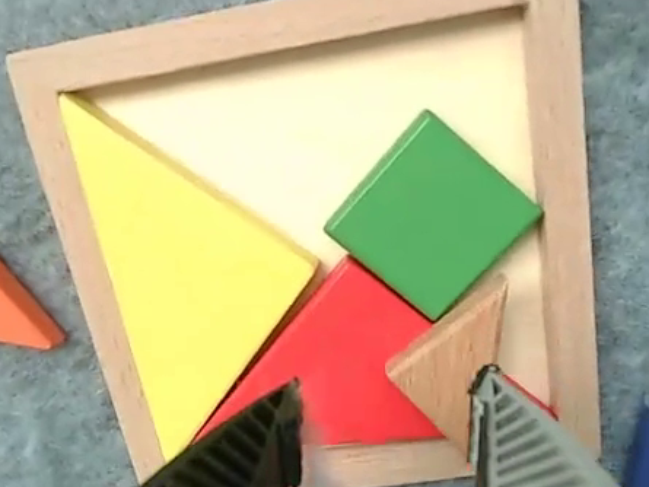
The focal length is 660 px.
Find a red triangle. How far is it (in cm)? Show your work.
Location: (339, 378)
Endpoints: (273, 343), (393, 441)
Apparent span = sqrt((393 - 273)**2 + (441 - 343)**2) = 155 px
Physical span ~ 4.0 cm
Depth = focal length * physical span / apparent span = 660 * 4.0 / 155 = 17.0 cm
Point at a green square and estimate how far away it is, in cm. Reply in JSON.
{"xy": [433, 216], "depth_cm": 14.7}
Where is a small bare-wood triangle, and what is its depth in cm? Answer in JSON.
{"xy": [455, 365], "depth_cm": 14.9}
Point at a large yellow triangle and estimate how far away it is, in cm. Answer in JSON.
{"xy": [171, 267], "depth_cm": 15.2}
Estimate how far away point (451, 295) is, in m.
0.15
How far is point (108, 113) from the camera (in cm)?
14.9
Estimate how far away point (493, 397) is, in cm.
11.6
